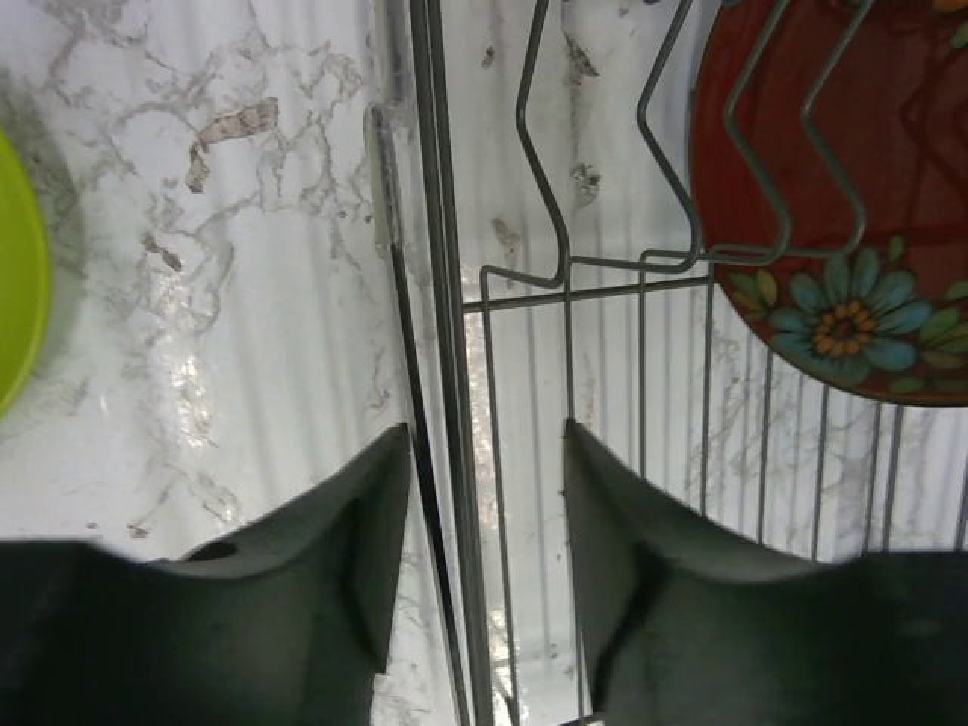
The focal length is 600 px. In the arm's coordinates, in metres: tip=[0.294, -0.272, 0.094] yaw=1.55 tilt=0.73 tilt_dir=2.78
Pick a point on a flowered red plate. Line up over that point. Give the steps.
Flowered red plate: pixel (908, 152)
Spot straight below the gripper: (427, 374)
Gap right in the picture ≈ 0.115 m
Gap up in the picture ≈ 0.072 m
Picture right, in the arm's axes = (cos(yaw), sin(yaw)) = (cos(1.55), sin(1.55)) = (0.021, 1.000)
Picture up, in the arm's axes = (-sin(yaw), cos(yaw)) = (-1.000, 0.021)
Move = gap right × picture right + gap up × picture up = 0.115 × (0.021, 1.000) + 0.072 × (-1.000, 0.021) = (-0.070, 0.117) m
Goal = tip + move = (0.294, -0.272) + (-0.070, 0.117) = (0.224, -0.155) m
Length of the move = √((-0.070)² + 0.117²) = 0.136 m
Lined up already (within 0.02 m)? 0.136 ≥ 0.02, so no
